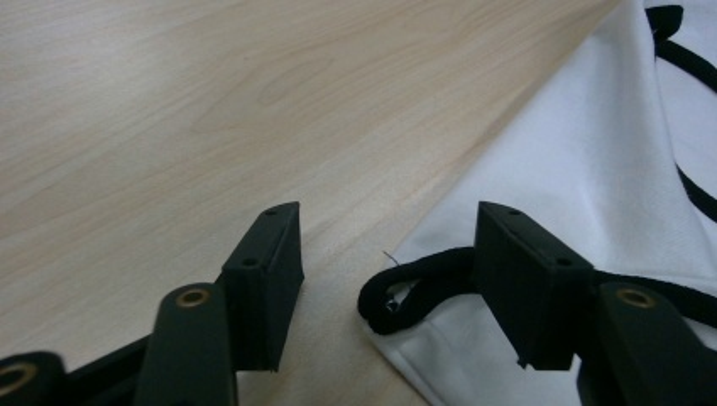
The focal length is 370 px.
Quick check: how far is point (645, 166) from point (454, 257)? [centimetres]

~7 centimetres

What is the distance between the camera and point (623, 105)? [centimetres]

~13 centimetres

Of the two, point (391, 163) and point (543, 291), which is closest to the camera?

Point (543, 291)

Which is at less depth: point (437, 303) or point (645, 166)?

Point (437, 303)

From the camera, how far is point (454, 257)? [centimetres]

~10 centimetres

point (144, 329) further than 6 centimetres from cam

Yes

